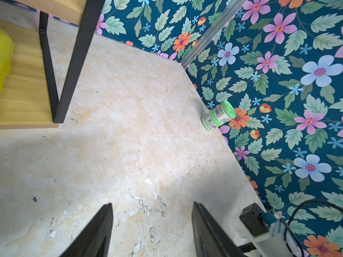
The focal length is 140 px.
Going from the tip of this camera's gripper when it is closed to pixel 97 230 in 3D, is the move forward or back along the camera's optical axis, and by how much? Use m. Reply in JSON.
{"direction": "back", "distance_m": 0.028}

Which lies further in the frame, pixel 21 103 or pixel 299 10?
pixel 299 10

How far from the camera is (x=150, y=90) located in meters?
0.45

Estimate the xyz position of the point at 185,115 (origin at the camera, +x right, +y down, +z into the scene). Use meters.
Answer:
(0.047, -0.044, 0.525)

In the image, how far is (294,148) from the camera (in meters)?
0.59

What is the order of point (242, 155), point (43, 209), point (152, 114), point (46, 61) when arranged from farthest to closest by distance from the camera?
point (242, 155) → point (152, 114) → point (46, 61) → point (43, 209)

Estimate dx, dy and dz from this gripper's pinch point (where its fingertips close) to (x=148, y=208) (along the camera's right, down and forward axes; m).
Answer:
(-0.033, 0.088, 0.165)

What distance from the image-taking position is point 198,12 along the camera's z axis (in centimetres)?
58.4

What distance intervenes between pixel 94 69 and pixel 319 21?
0.69m

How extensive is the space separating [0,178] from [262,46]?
80.0 centimetres

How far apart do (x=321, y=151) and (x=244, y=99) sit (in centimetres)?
29.6

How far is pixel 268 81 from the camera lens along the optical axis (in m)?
0.61

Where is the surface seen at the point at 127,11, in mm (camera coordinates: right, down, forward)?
(-138, -342, 436)

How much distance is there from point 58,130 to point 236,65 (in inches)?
27.65

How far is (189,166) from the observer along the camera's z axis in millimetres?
401

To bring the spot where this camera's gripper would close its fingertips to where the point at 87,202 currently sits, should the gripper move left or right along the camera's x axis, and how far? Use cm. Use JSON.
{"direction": "left", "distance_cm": 11.4}

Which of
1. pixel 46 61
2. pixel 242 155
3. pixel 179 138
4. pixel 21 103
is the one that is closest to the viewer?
pixel 21 103

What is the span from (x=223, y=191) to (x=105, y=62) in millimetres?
481

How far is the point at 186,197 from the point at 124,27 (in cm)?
52.4

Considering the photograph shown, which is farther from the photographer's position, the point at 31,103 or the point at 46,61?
the point at 46,61

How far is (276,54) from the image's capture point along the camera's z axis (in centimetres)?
58.5

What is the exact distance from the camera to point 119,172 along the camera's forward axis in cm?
25.4

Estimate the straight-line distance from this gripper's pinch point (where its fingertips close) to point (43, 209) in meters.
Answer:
0.17

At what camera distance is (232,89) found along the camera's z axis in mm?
693

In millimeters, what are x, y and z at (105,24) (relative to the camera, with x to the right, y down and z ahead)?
(-209, -305, 429)

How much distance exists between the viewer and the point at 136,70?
44.7 centimetres

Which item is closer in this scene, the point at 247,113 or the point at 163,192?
the point at 163,192
